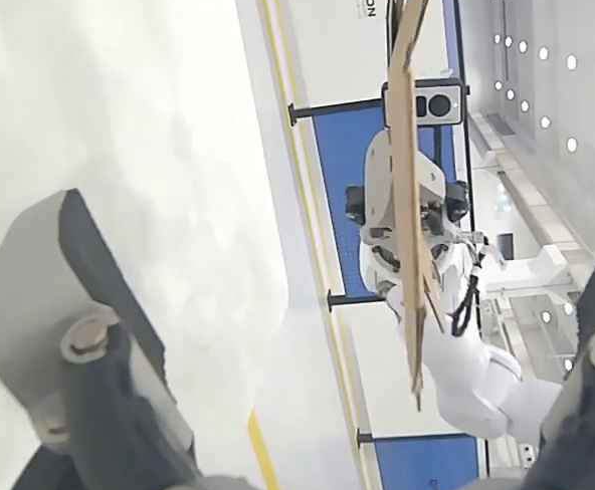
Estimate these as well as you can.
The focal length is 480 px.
Q1. Camera distance of the spot at 369,18? No need to be exact.
A1. about 2.8 metres

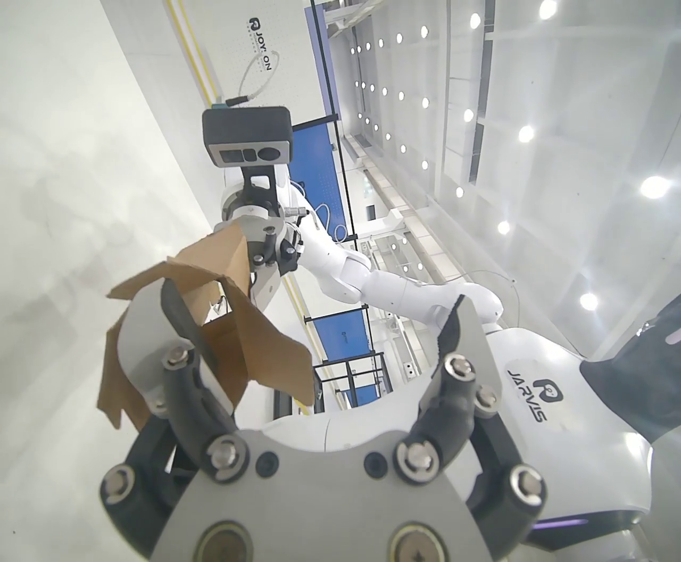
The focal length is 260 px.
Q2. Camera distance of the spot at 286,72? No need to be exact.
A2. about 2.3 metres

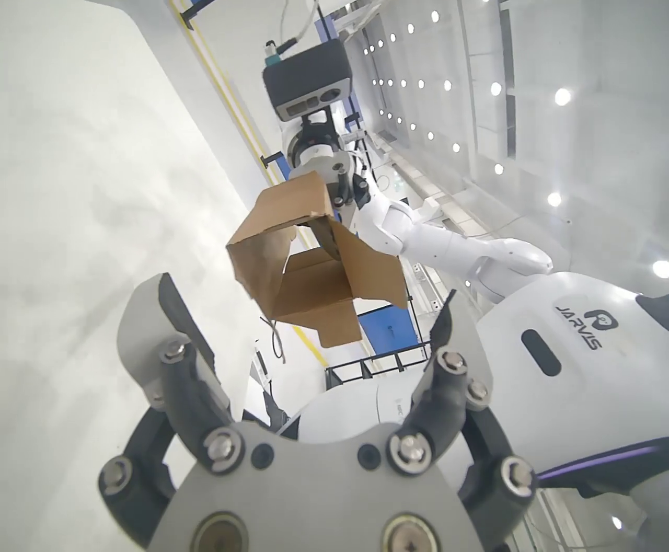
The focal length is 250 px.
Q3. Camera distance of the spot at 80,117? No need to be exact.
A3. about 0.3 metres

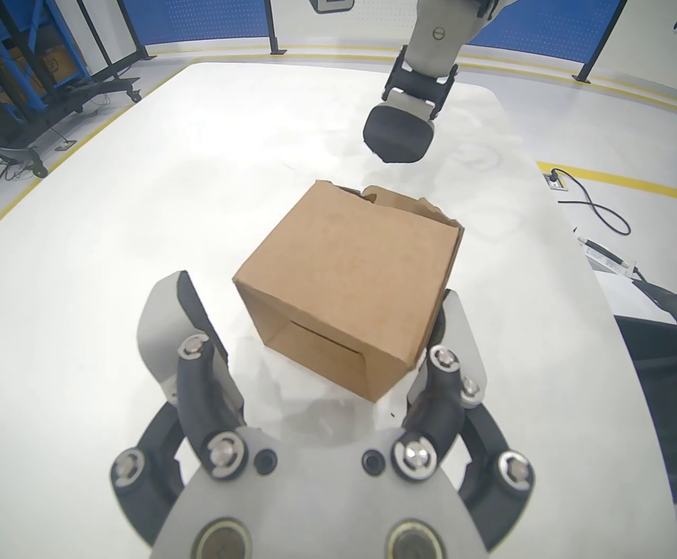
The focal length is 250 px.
Q4. Camera distance of the spot at 460,163? No need to be exact.
A4. about 0.3 metres

